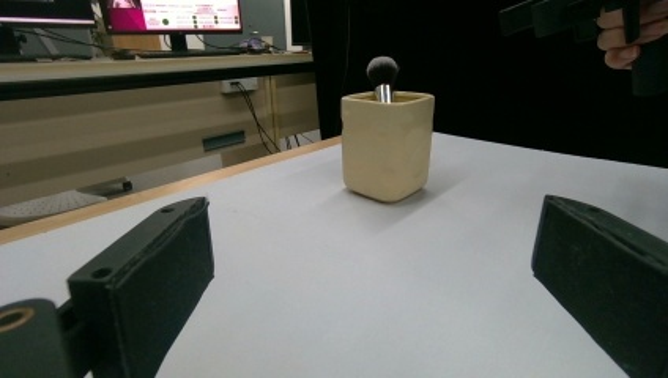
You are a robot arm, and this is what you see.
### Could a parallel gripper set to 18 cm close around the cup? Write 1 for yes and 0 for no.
1

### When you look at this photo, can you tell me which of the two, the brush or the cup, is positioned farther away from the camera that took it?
the brush

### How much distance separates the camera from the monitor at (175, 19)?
around 157.9 cm

